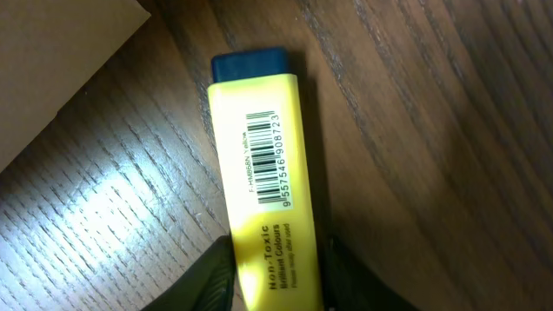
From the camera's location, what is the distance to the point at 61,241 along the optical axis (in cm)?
9.9

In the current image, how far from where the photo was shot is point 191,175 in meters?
0.094

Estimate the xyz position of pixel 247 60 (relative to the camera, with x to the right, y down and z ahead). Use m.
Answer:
(-0.008, -0.026, 0.076)

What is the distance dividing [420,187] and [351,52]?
0.163ft

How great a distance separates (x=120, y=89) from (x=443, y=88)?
103 mm

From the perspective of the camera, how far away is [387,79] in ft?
0.291

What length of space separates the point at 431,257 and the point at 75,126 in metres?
0.129

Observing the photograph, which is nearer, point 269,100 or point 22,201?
point 269,100

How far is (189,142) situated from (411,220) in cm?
7.9

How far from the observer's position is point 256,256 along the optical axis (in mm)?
81

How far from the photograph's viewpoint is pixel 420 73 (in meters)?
0.088

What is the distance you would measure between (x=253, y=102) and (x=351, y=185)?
1.71 inches

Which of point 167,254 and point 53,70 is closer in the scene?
point 53,70

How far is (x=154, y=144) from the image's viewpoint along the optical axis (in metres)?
0.093

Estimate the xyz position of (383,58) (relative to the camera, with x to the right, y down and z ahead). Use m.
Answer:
(0.033, -0.030, 0.088)

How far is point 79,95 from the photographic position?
90 millimetres

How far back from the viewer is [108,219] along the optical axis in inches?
3.82

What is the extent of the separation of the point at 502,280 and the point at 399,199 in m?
0.048

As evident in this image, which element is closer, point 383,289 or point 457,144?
point 383,289

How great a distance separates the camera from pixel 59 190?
0.096 m

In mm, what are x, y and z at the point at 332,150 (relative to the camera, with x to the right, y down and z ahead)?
(18, -2, 92)
